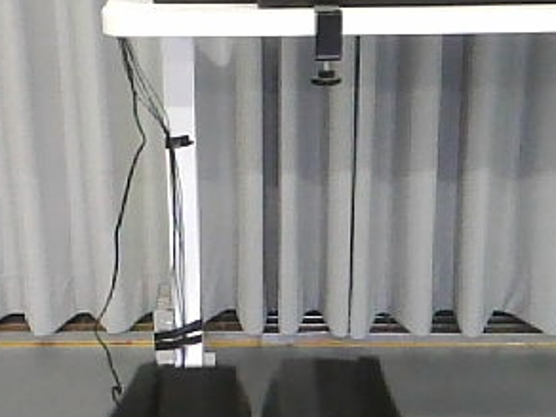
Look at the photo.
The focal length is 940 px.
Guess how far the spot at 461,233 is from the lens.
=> 194.3 cm
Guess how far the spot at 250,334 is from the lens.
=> 201.9 cm
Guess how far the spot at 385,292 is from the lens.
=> 202.5 cm
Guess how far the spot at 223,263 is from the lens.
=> 199.9 cm
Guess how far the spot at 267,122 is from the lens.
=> 185.4 cm
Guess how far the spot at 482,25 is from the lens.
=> 107.3 cm
